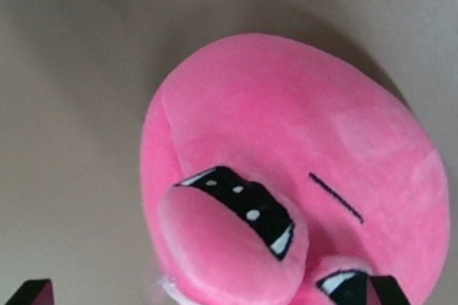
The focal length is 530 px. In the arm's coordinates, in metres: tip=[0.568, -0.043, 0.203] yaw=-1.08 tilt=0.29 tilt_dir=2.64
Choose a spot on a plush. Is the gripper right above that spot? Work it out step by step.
Plush: pixel (293, 180)
Where the gripper would land: (232, 244)
Error right in the picture ≈ 0.013 m
Error up in the picture ≈ -0.001 m
Picture right, in the arm's axes = (cos(yaw), sin(yaw)) = (cos(-1.08), sin(-1.08)) = (0.471, -0.882)
Picture up, in the arm's axes = (-sin(yaw), cos(yaw)) = (0.882, 0.471)
Move = error right * picture right + error up * picture up = 0.013 * (0.471, -0.882) + (-0.001) * (0.882, 0.471) = (0.005, -0.012) m
Target = tip + move = (0.568, -0.043) + (0.005, -0.012) = (0.573, -0.055) m
Length of the move = sqrt(0.005^2 + (-0.012)^2) = 0.013 m
Lined up (within 0.02 m)? 0.013 < 0.02, so yes
